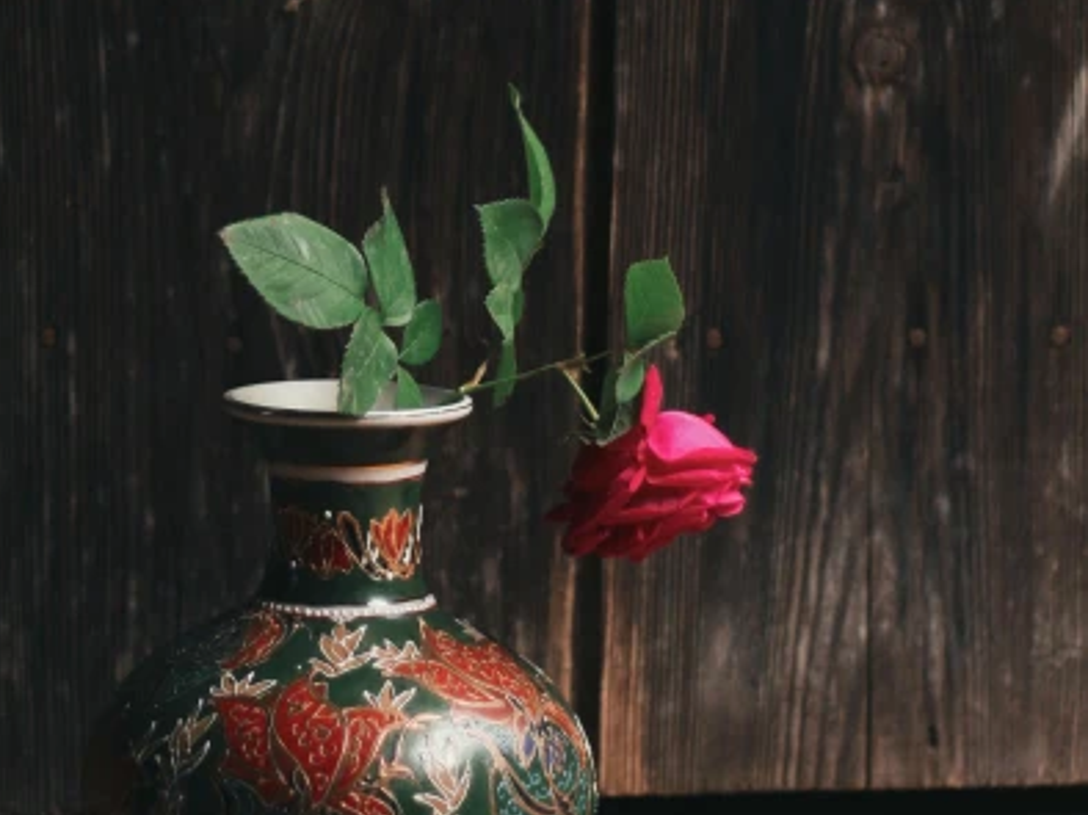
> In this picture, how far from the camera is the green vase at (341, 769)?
106.2 centimeters
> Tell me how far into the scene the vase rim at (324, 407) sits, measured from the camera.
112.9 centimeters
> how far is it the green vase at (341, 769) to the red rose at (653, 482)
13.7 centimeters
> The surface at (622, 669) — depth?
126.6 centimeters
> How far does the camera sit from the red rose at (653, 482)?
111.8 centimeters
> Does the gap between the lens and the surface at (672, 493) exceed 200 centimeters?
No
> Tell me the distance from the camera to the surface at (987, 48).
126.3 centimeters
